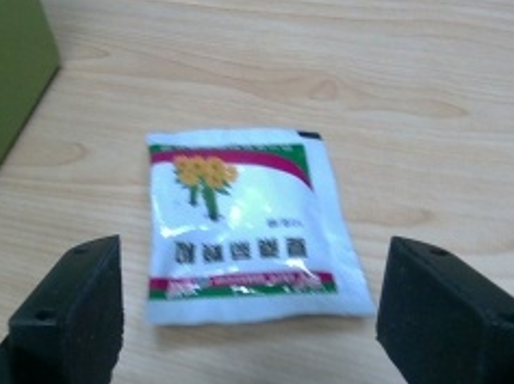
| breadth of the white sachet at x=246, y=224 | 67 mm |
